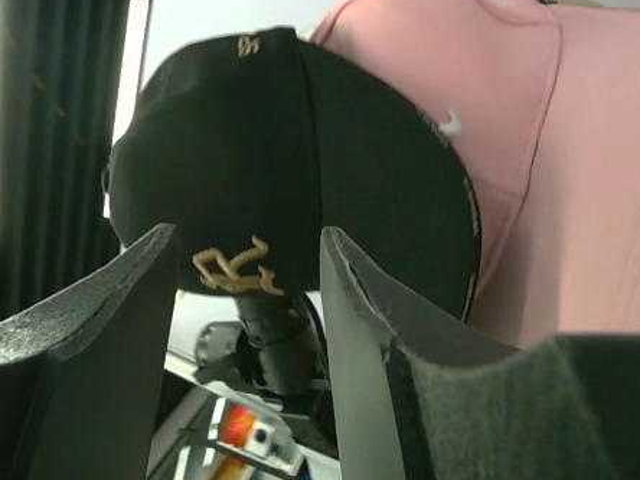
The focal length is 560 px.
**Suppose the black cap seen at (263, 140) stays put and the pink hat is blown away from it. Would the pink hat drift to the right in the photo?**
yes

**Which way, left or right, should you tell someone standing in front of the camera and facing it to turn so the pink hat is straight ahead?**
left

